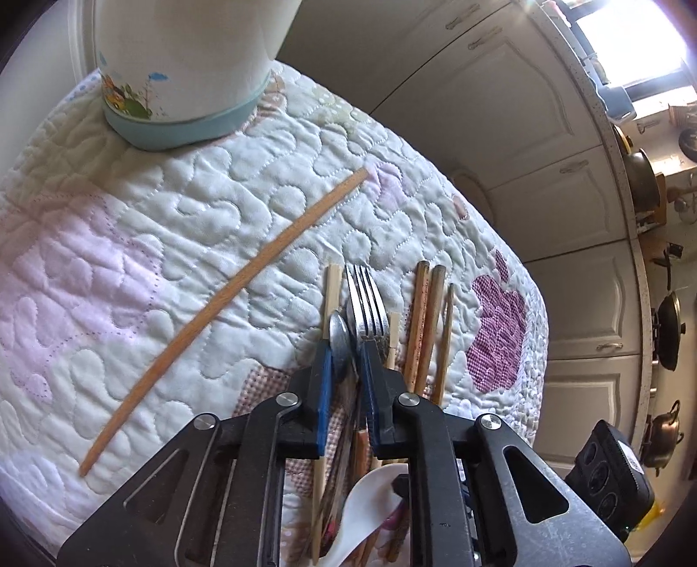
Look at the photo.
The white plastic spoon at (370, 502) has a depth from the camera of 4.6 inches.
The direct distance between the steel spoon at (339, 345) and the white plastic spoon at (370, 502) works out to 3.9 inches.
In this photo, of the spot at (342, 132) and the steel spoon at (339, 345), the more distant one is the spot at (342, 132).
